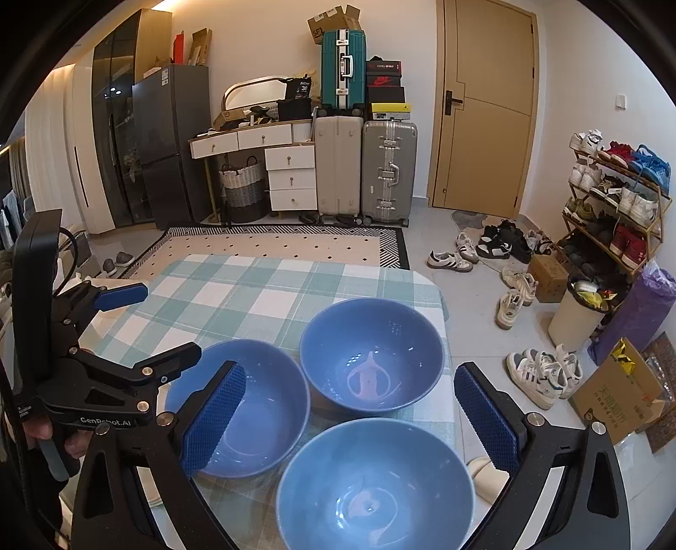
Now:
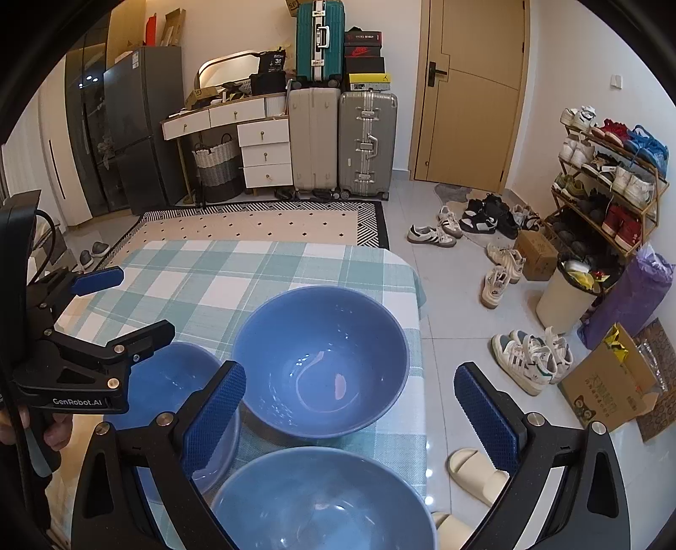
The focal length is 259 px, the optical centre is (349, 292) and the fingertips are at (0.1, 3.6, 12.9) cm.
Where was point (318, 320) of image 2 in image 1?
[366, 326]
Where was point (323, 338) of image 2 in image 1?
[370, 341]
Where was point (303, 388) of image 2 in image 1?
[353, 381]
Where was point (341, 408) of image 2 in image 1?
[386, 397]
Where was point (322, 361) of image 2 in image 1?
[371, 359]
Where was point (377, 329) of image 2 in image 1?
[416, 333]
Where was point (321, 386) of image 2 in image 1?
[367, 379]
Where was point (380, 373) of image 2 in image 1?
[419, 368]
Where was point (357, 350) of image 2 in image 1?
[398, 351]
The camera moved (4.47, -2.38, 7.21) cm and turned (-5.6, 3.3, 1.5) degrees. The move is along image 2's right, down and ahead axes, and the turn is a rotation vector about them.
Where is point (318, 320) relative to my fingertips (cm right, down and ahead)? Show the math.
Match in image 1: (366, 326)
Lens distortion: small
With the camera's turn undone = (366, 326) rotated by (5.6, -3.3, -1.5) degrees = (352, 300)
Parallax in x = 352 - 318 = 34 px
Pixels from centre = 352 - 349 = 3 px
Depth = (focal length * move right - pixels from centre * move ahead) / parallax = (259 * 4.47 - 3 * 7.21) / 34 = (1157.73 - 21.63) / 34 = 1136.1 / 34 = 33.4 cm
Right of the camera = (x - centre x) * depth / focal length = (318 - 349) * 33.4 / 259 = -4.0 cm
Down from the camera = (y - centre y) * depth / focal length = (320 - 292) * 33.4 / 259 = 3.6 cm
Offset = (right, down, depth) - fingertips = (-4.0, 3.6, 33.4) - (0.1, 3.6, 12.9) = (-4.1, 0.0, 20.5) cm
Would closing now pinch that exact spot? no
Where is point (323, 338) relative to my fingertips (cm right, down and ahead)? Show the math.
Match in image 1: (370, 341)
Lens distortion: small
With the camera's turn undone = (370, 341) rotated by (5.6, -3.3, -1.5) degrees = (356, 315)
Parallax in x = 356 - 323 = 33 px
Pixels from centre = 356 - 349 = 7 px
Depth = (focal length * move right - pixels from centre * move ahead) / parallax = (259 * 4.47 - 7 * 7.21) / 33 = (1157.73 - 50.47) / 33 = 1107.26 / 33 = 33.6 cm
Right of the camera = (x - centre x) * depth / focal length = (323 - 349) * 33.6 / 259 = -3.4 cm
Down from the camera = (y - centre y) * depth / focal length = (338 - 292) * 33.6 / 259 = 6.0 cm
Offset = (right, down, depth) - fingertips = (-3.4, 6.0, 33.6) - (0.1, 3.6, 12.9) = (-3.5, 2.4, 20.7) cm
Would closing now pinch that exact spot? no
